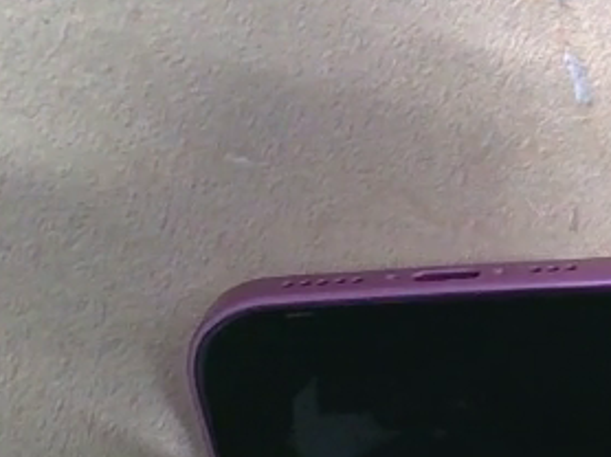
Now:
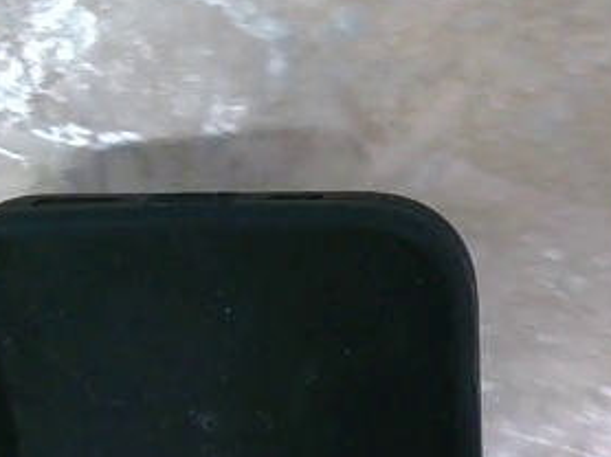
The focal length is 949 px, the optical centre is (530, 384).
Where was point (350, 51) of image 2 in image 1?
out of view
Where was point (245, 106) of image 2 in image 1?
out of view
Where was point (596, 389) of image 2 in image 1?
out of view
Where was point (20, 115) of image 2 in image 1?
out of view
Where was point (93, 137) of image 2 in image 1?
out of view
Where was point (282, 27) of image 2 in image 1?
out of view
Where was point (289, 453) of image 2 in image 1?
out of view
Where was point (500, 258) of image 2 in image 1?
out of view
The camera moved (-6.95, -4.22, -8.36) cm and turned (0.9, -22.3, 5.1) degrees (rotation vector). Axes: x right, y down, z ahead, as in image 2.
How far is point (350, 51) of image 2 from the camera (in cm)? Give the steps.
Match in image 1: out of view, so can't triangulate
Depth by eye ≈ 15.8 cm
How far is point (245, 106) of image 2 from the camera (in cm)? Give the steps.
Match in image 1: out of view, so can't triangulate
Depth by eye ≈ 15.8 cm
